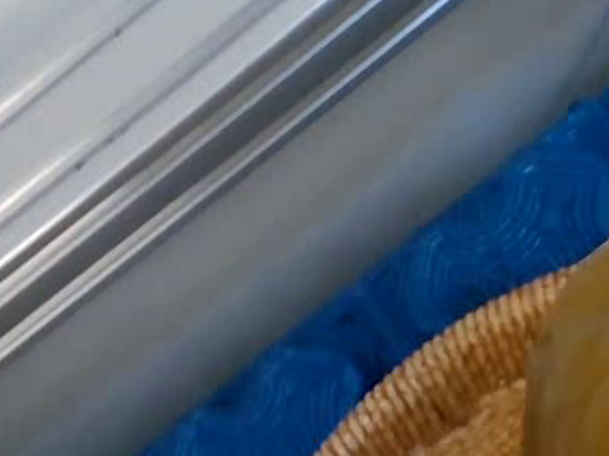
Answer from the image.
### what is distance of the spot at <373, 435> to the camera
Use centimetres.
28.4 centimetres

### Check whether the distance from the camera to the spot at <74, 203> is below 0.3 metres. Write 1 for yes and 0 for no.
0

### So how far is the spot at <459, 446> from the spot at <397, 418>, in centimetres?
1.9 centimetres

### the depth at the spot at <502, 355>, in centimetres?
27.9 centimetres

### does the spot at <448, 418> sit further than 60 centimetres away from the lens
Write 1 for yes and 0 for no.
0

